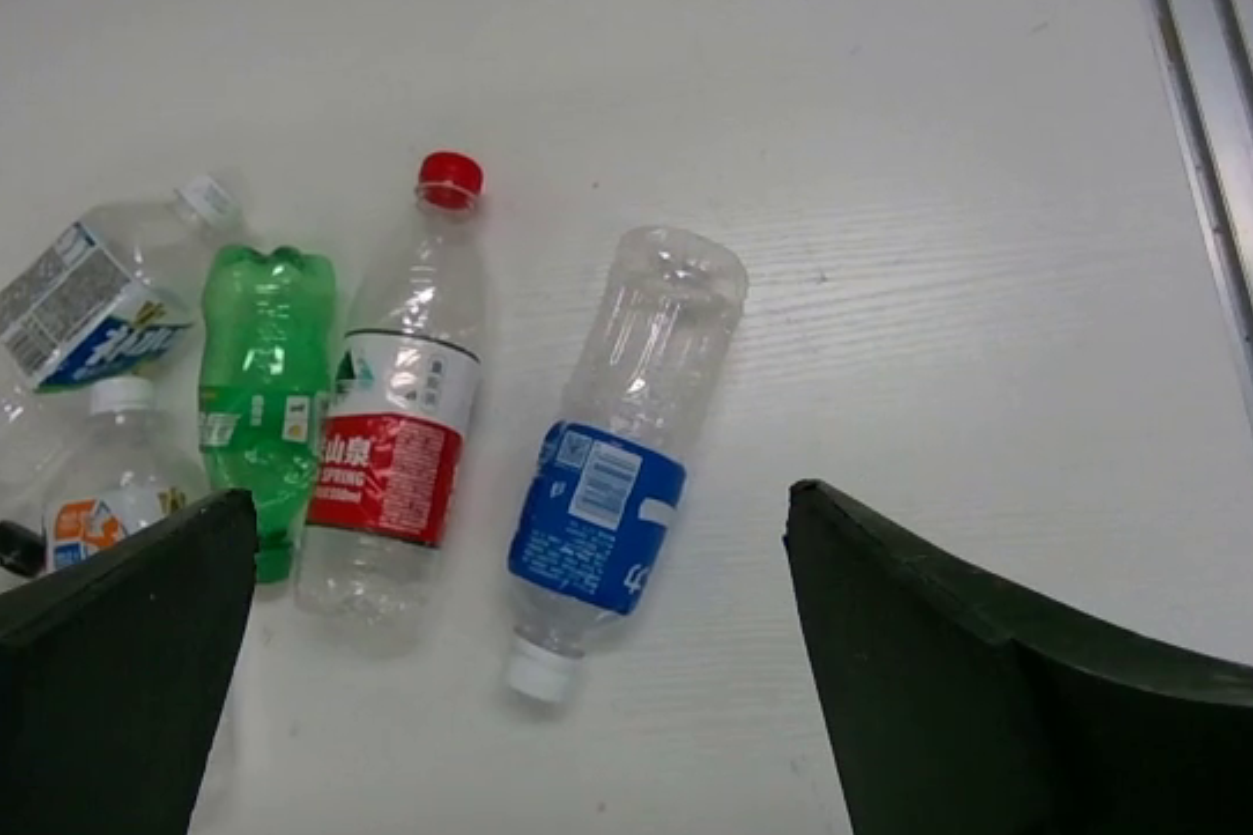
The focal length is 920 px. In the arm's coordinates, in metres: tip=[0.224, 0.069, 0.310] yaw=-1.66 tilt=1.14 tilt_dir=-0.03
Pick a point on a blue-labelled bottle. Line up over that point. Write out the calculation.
Blue-labelled bottle: at (606, 473)
Spot straight below the gripper: (624, 581)
Error right in the image ≈ -0.005 m
Error up in the image ≈ 0.043 m
Image right, in the arm's axes = (cos(yaw), sin(yaw)) = (cos(-1.66), sin(-1.66)) = (-0.089, -0.996)
Image up, in the arm's axes = (-sin(yaw), cos(yaw)) = (0.996, -0.089)
Move = error right × image right + error up × image up = -0.005 × (-0.089, -0.996) + 0.043 × (0.996, -0.089) = (0.043, 0.001) m
Target = tip + move = (0.224, 0.069) + (0.043, 0.001) = (0.267, 0.070) m
Length of the move = √(0.043² + 0.001²) = 0.043 m
Lined up before the move (within 0.02 m)? 0.043 ≥ 0.02, so no
